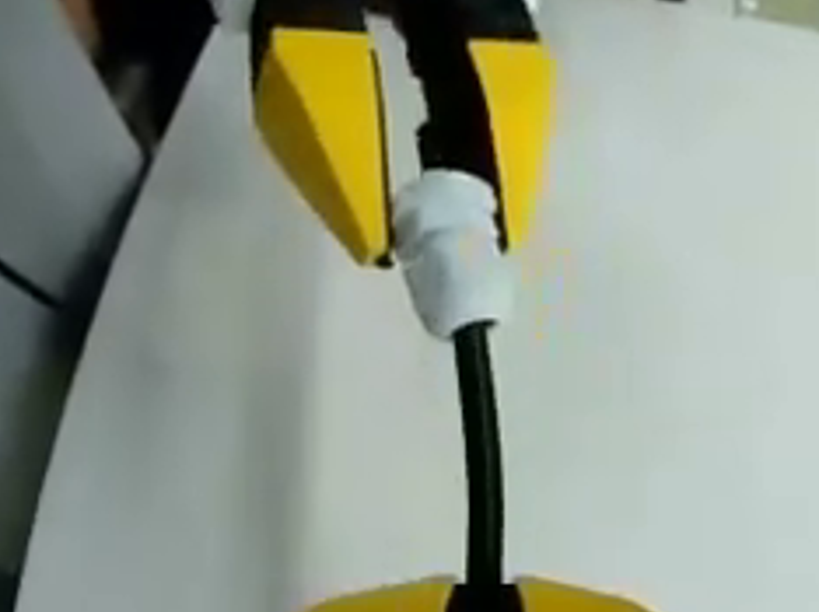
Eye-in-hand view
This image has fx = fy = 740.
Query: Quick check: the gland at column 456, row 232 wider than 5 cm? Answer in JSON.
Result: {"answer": false}
